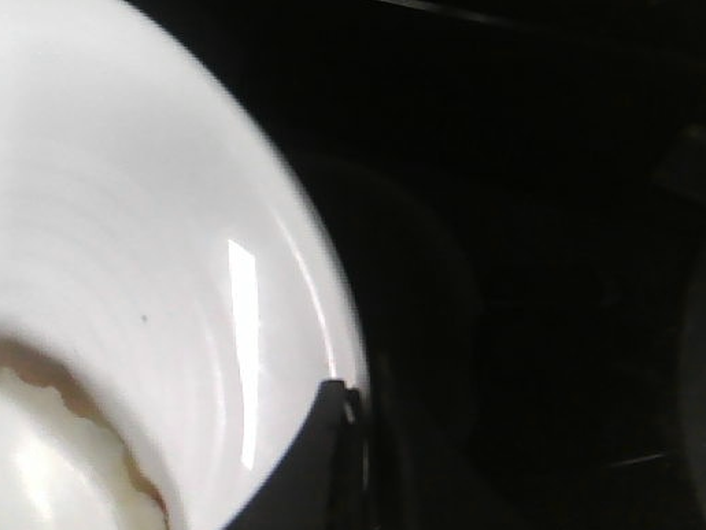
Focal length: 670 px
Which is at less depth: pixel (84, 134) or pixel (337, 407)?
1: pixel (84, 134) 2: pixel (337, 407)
2
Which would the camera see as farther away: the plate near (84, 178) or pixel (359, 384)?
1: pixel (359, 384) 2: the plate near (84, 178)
2
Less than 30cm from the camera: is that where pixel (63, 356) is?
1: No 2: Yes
2
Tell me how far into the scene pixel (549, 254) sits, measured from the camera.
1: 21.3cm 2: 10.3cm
1
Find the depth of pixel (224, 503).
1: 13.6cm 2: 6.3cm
1
